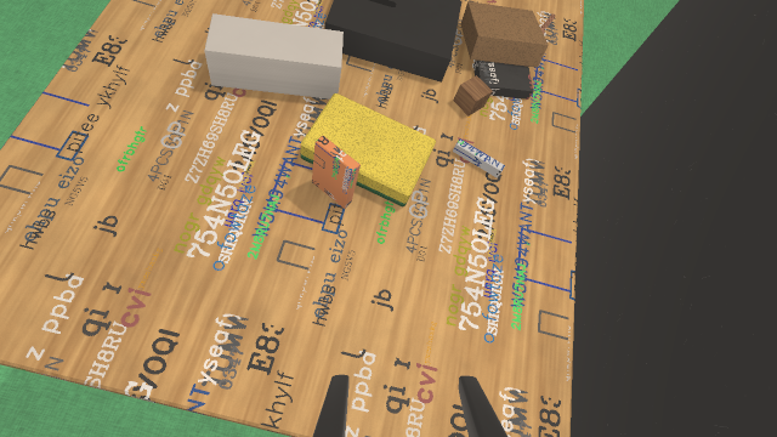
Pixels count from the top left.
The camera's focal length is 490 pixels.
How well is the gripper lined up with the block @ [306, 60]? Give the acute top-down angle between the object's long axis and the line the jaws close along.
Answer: 0°
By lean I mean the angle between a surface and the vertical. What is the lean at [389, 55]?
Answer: 0°
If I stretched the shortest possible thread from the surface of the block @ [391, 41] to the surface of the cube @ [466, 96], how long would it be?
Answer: 2.5 cm
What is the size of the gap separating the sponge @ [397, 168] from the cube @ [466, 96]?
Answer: 6.8 cm
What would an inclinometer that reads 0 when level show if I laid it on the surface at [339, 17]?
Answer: 0°
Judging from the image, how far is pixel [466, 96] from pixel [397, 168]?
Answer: 12.3 cm
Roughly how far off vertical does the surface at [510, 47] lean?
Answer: 12°
